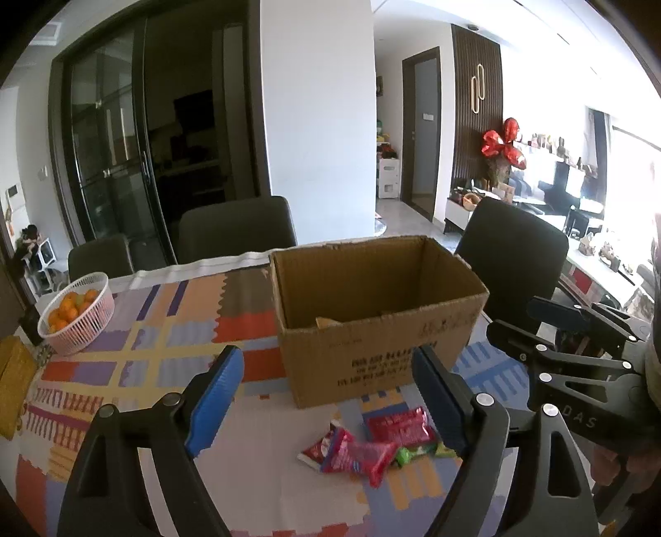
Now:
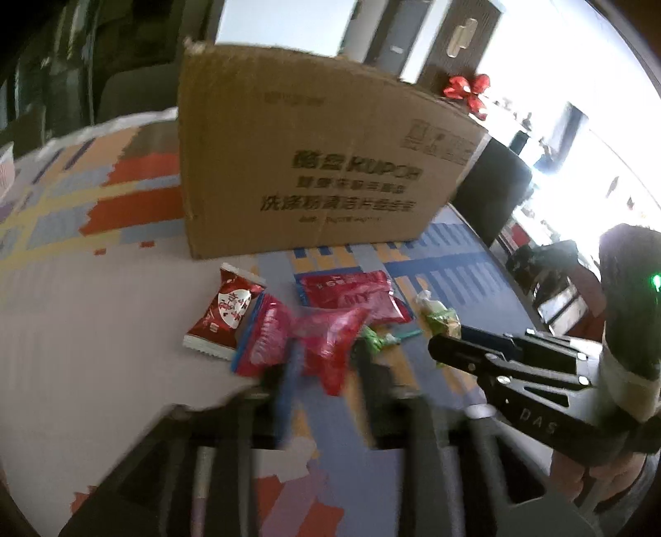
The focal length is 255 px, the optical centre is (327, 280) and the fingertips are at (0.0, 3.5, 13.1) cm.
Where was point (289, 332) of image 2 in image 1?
[354, 456]
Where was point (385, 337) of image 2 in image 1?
[416, 451]
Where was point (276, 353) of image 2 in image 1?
[346, 465]
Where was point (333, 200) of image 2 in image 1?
[381, 373]
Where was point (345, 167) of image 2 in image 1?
[384, 358]
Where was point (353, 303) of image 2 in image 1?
[396, 434]
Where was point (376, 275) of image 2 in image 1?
[415, 412]
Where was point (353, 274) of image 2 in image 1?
[399, 414]
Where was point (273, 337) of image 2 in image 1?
[345, 458]
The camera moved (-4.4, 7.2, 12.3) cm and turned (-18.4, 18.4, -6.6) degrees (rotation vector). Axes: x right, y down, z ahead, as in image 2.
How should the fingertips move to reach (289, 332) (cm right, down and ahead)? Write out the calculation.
Match in image 1: (354, 456)
Lens distortion: too large to triangulate
Estimated depth ≈ 14.1 cm
Right of the camera = (x − centre x) × depth ÷ focal length = (289 − 327) × 14.1 ÷ 255 = -2.1 cm
Down from the camera = (y − centre y) × depth ÷ focal length = (332 − 280) × 14.1 ÷ 255 = 2.9 cm
Offset = (right, down, depth) − fingertips = (-2.1, 2.9, 14.1) − (0.0, 3.5, 13.1) = (-2.1, -0.6, 1.0) cm
Between the fingers? maybe
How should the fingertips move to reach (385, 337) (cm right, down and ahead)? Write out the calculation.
Match in image 1: (416, 451)
Lens distortion: too large to triangulate
Estimated depth ≈ 17.6 cm
Right of the camera ≈ 4.1 cm
Down from the camera ≈ 4.1 cm
Offset = (right, down, depth) − fingertips = (4.1, 4.1, 17.6) − (0.0, 3.5, 13.1) = (4.1, 0.6, 4.5) cm
Between the fingers? no
